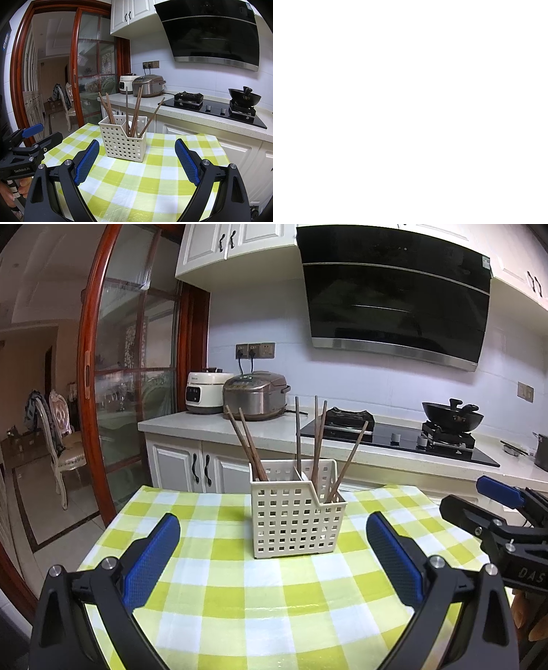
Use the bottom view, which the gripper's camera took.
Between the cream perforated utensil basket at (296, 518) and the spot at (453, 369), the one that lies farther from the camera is the spot at (453, 369).
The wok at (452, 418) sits 64.6 centimeters from the camera.
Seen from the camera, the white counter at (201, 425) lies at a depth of 89.8 centimeters.
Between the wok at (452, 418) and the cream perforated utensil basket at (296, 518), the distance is 74.4 centimeters.
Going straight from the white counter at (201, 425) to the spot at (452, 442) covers 102.6 centimeters.
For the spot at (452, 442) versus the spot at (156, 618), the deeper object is the spot at (452, 442).
